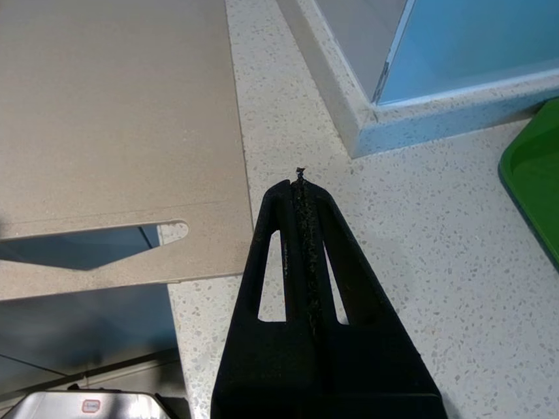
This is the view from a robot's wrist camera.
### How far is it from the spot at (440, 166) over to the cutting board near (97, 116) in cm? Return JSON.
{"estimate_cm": 29.6}

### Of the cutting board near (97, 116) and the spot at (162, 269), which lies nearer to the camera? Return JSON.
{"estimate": "spot at (162, 269)"}

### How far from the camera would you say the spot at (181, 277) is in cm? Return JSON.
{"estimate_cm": 29.9}

